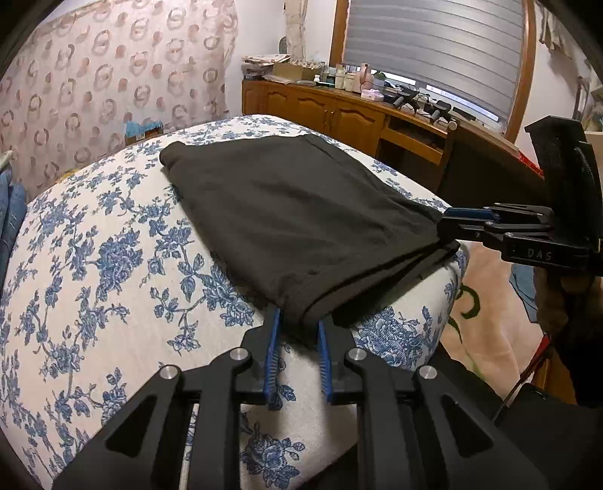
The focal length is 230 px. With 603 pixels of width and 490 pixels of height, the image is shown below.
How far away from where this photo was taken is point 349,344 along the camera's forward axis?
8.5cm

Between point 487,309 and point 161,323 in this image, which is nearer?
point 161,323

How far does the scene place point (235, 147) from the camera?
0.243 meters

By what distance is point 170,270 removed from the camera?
0.474 feet

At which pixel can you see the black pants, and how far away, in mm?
(294,215), 177 mm

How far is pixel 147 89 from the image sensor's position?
47.80 inches

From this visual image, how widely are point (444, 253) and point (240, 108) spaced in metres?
2.346

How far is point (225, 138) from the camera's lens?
322 millimetres

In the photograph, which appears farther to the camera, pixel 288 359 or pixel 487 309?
pixel 487 309

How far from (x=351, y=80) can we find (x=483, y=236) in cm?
168.9

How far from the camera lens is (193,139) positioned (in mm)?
317

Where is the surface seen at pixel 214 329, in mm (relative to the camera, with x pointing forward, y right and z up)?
(121, -49, -45)

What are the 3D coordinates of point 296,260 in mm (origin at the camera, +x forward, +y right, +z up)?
(145, -2, -6)

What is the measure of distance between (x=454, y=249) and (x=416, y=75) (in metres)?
1.655

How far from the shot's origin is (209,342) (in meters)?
0.114

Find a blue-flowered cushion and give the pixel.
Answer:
[94,264]

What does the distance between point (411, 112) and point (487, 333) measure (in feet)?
4.025

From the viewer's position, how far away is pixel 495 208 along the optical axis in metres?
0.166

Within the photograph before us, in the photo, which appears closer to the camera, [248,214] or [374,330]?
[374,330]
